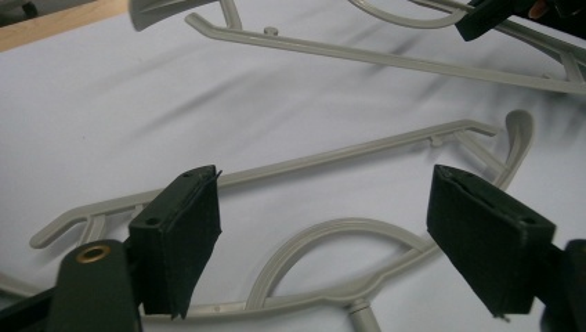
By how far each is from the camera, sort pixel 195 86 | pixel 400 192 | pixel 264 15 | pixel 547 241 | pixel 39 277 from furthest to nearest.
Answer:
pixel 264 15, pixel 195 86, pixel 400 192, pixel 39 277, pixel 547 241

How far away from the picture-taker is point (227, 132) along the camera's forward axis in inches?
10.12

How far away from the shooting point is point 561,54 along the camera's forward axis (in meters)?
0.287

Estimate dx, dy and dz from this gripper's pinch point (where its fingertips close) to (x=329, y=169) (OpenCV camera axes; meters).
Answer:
(0.019, -0.005, 0.127)

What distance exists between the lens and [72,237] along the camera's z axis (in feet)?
0.630

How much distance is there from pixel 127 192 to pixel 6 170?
93 millimetres

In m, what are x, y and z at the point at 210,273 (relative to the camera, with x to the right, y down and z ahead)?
(-0.051, 0.066, 0.185)

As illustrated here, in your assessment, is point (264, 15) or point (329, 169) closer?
point (329, 169)

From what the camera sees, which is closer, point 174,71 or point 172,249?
point 172,249

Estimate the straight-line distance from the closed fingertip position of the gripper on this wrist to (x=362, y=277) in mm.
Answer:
105

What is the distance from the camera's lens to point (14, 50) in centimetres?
30.3

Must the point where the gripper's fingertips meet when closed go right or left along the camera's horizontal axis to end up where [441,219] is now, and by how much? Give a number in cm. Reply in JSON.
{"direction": "right", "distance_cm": 3.5}

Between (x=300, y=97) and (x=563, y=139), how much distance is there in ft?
0.817

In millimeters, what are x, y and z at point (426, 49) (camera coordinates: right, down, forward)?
(160, -141, 359)

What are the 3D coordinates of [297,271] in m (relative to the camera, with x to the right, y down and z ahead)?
(0.003, 0.067, 0.189)

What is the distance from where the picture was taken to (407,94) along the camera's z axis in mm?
305

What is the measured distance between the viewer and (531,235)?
0.208 ft

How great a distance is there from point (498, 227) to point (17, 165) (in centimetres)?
29.7

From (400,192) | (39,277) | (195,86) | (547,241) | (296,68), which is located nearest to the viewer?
(547,241)

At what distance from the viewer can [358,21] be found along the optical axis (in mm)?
389

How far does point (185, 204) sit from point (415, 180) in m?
0.206

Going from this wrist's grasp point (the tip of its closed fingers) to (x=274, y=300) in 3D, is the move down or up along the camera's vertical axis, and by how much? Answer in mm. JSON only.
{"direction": "down", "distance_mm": 73}

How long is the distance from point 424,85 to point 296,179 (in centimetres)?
18.8

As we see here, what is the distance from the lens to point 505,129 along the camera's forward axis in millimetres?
282

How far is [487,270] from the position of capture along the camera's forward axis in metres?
0.074

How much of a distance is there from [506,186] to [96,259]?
0.278 m

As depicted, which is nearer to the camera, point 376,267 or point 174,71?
point 376,267
